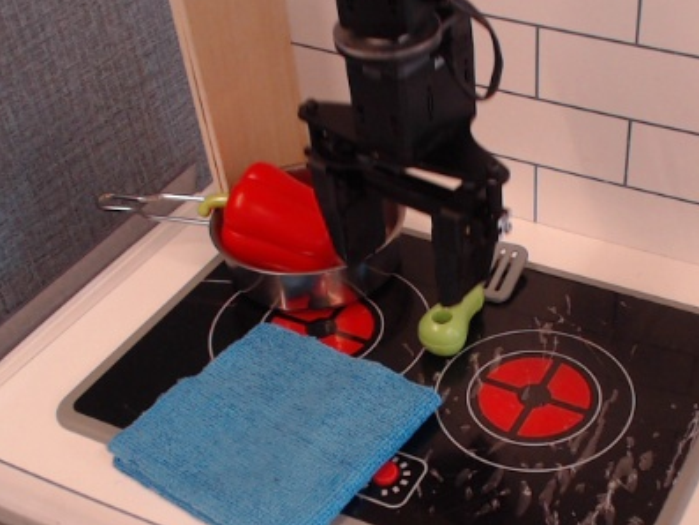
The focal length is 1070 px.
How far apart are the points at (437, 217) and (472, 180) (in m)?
0.022
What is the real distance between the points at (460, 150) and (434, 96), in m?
0.023
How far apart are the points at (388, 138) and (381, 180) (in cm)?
3.0
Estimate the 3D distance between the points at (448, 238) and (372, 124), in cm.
5.2
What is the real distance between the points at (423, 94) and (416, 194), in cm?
4.3
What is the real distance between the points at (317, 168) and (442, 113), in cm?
6.0
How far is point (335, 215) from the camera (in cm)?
45.5
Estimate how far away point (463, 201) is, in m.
0.417
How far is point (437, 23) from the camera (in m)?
0.397
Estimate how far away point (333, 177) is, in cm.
44.1
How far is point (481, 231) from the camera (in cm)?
42.3
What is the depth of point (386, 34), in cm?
38.2
